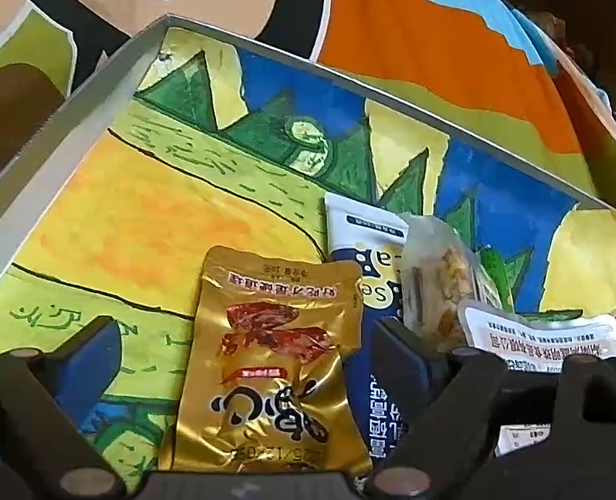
Query: Is the spot at pixel column 154, row 371 more remote from the camera than the spot at pixel column 165, row 159? (Y/N)
Result: N
Query: How far into the scene is the spot at pixel column 169, row 143, counting from the camera (centimeters)?
Result: 23.9cm
Query: Tell me how far it is between the spot at pixel column 169, row 143 and the spot at pixel column 165, row 159. [centimeters]
Result: 1.1cm
Query: How far would I have to move to get from the spot at pixel column 98, row 219 to the spot at pixel column 261, row 437 in a straight line (centimeters)?
Result: 10.5cm
Query: Is the spot at pixel column 612, row 168 nearer to the camera than the spot at pixel column 164, row 130, or the other way round?
Result: the spot at pixel column 164, row 130
Query: Could you figure out which of the spot at pixel column 98, row 219 and the spot at pixel column 261, row 437 is farther away?
Result: the spot at pixel column 98, row 219
